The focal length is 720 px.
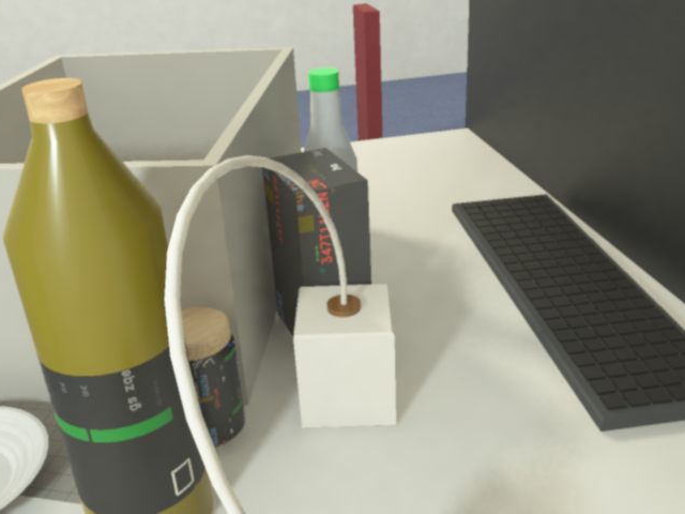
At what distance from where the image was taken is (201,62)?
34.67 inches

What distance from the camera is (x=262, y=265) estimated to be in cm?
68.8

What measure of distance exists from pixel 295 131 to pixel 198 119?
0.422ft

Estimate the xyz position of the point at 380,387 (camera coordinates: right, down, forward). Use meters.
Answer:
(0.030, 0.103, 0.574)

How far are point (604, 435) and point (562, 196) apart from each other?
45.0 cm

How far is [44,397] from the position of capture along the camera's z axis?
0.641 metres

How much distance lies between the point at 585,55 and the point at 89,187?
0.660 m

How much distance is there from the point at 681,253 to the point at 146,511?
561mm

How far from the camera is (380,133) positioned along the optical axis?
2746 millimetres

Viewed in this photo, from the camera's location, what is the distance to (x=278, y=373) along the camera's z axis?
0.665 meters

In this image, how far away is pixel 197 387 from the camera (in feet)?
1.784

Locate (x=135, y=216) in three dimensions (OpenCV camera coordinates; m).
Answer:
(-0.114, -0.022, 0.397)

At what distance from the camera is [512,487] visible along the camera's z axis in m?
0.529

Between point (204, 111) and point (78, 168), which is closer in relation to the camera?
point (78, 168)

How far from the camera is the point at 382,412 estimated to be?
1.924 feet
